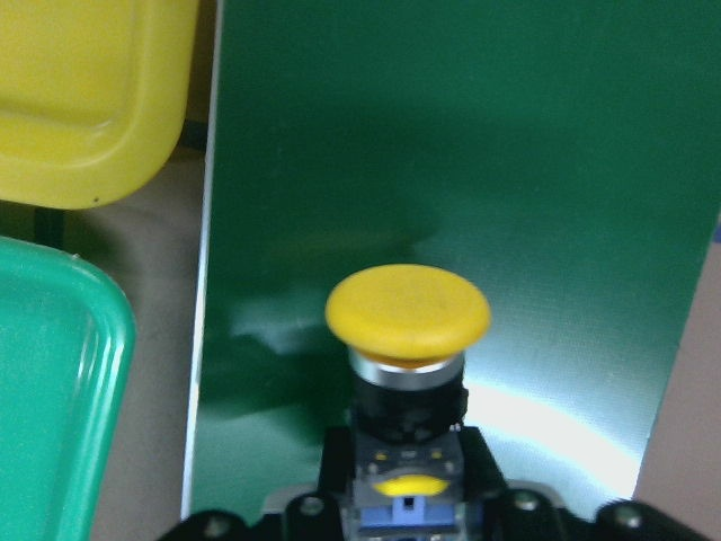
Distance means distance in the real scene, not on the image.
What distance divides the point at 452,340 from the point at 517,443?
2.67 inches

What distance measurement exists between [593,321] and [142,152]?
15.0cm

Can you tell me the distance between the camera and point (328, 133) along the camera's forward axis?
13.7cm

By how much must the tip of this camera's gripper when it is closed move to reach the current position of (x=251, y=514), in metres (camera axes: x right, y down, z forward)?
(-0.046, 0.018, 0.002)

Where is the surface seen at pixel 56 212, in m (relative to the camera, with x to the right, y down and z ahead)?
(-0.114, -0.022, 0.194)

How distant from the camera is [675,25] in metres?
0.143

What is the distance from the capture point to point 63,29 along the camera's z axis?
0.581 ft

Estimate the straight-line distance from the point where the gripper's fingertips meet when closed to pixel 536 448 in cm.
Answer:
4.6

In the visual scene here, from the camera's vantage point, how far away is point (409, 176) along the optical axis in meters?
0.143

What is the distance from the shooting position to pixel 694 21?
0.470ft

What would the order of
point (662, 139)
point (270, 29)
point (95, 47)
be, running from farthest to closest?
point (95, 47), point (662, 139), point (270, 29)

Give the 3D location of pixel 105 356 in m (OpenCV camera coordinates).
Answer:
(-0.090, 0.030, 0.184)

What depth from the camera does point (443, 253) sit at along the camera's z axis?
0.492 feet

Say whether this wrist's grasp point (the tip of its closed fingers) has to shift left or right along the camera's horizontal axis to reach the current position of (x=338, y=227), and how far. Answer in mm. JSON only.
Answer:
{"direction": "left", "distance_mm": 18}

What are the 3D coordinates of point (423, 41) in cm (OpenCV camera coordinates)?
(1.5, -5.9, 13.5)

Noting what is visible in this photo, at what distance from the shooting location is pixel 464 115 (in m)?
0.141

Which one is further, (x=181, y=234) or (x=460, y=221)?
(x=181, y=234)

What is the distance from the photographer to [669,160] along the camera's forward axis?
152mm

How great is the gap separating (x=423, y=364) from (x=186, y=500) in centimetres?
8.8

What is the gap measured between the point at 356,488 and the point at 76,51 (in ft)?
0.555

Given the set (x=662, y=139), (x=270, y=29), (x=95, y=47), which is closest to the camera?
(x=270, y=29)

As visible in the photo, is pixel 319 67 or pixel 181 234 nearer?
pixel 319 67

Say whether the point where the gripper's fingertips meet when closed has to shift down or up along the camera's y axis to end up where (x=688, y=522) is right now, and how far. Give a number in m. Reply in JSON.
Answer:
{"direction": "down", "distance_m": 0.082}

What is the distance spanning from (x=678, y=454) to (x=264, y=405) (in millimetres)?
237

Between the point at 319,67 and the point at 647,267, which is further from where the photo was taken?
the point at 647,267

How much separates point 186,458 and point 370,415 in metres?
0.060

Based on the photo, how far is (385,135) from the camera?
139 millimetres
